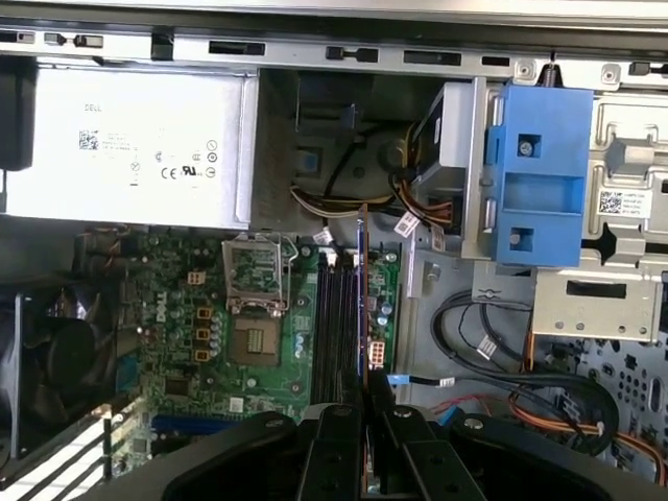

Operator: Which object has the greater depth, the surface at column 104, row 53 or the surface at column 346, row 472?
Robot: the surface at column 104, row 53
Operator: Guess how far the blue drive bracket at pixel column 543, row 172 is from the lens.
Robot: 188 millimetres
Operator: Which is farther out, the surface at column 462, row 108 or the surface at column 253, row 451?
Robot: the surface at column 462, row 108
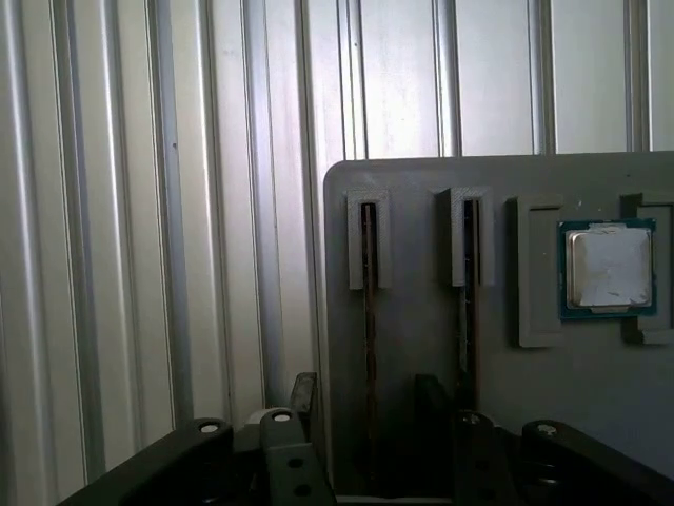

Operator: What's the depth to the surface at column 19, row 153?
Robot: 171 millimetres
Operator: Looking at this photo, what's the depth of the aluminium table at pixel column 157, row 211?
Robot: 172 millimetres
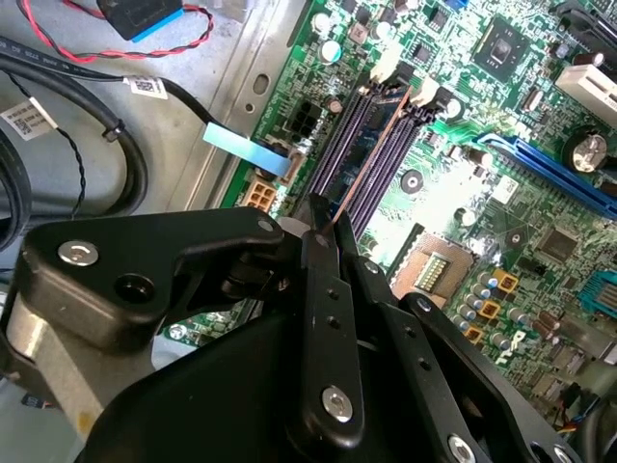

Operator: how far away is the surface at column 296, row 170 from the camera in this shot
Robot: 169 millimetres
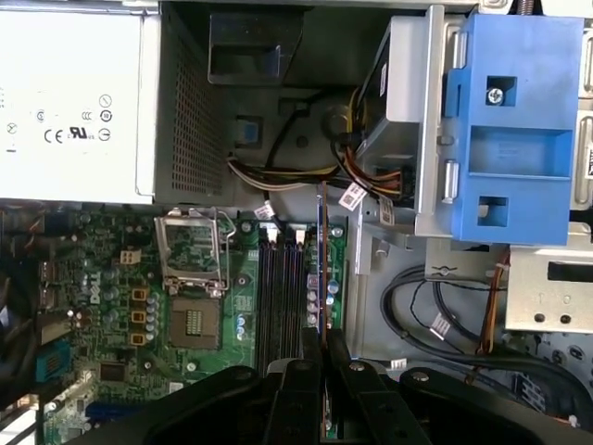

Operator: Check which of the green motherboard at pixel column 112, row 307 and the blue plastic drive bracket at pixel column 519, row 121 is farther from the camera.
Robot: the green motherboard
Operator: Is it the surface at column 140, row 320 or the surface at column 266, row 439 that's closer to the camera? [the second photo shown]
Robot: the surface at column 266, row 439
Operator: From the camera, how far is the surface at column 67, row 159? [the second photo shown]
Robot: 172 millimetres
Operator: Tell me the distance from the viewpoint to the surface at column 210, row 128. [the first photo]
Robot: 205 millimetres
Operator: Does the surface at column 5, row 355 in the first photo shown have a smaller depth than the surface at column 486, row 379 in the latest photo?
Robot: yes
